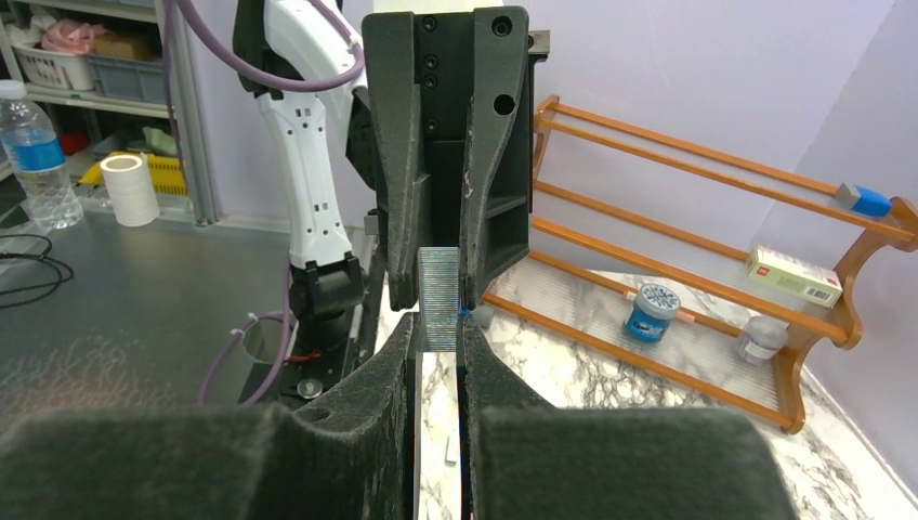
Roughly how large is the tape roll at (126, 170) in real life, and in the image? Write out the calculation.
Real size ~ 11.6 cm
Opposite edges: (121, 155), (139, 225)
Size in the image = sqrt((139 - 121)**2 + (225 - 155)**2) = 72 px
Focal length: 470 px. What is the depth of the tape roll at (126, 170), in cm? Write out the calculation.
Distance = focal length * real size / size in the image = 470 * 11.6 / 72 = 75.7 cm
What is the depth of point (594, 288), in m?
0.852
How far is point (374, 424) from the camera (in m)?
0.061
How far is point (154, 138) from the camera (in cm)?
220.4
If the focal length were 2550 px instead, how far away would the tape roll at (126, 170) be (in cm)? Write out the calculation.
Distance = focal length * real size / size in the image = 2550 * 11.6 / 72 = 410.8 cm
